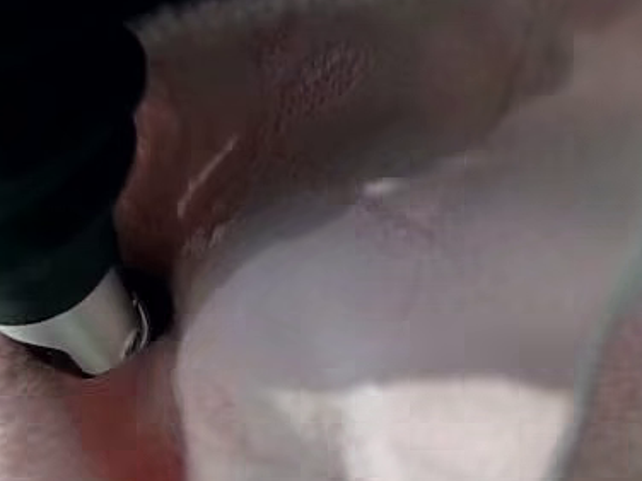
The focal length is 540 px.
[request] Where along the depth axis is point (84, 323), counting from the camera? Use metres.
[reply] 0.09 metres
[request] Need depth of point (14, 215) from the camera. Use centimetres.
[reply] 7 centimetres
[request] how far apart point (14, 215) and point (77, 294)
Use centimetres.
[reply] 3 centimetres
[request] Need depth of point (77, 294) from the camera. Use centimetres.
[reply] 9 centimetres
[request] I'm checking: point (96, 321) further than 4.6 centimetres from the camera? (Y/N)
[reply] Y
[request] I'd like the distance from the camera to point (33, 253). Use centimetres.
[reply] 8 centimetres
